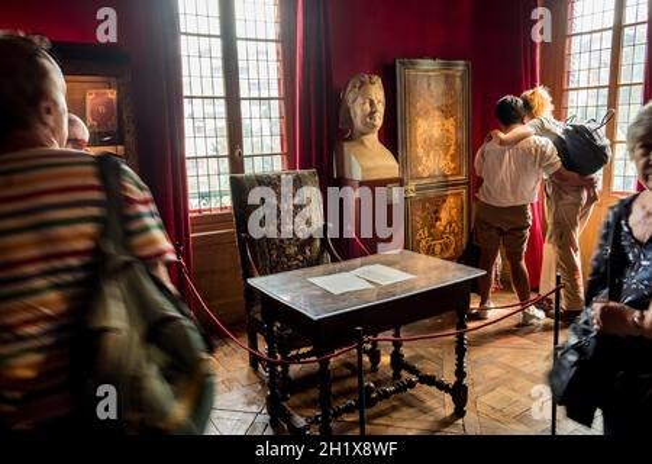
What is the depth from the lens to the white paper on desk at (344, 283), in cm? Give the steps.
Opposite edges: (308, 279), (373, 286)
Real size across the view ≈ 32.8 cm
Size in the image = √((373 − 308)² + (286 − 279)²) = 65 px
Focal length ≈ 500 px
Distance = focal length × real size ÷ size in the image = 500 × 32.8 ÷ 65 = 252.3 cm
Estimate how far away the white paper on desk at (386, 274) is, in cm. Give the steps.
Opposite edges: (351, 271), (415, 276)
Real size across the view ≈ 33.4 cm
Size in the image = √((415 − 351)² + (276 − 271)²) = 64 px
Distance = focal length × real size ÷ size in the image = 500 × 33.4 ÷ 64 = 260.9 cm
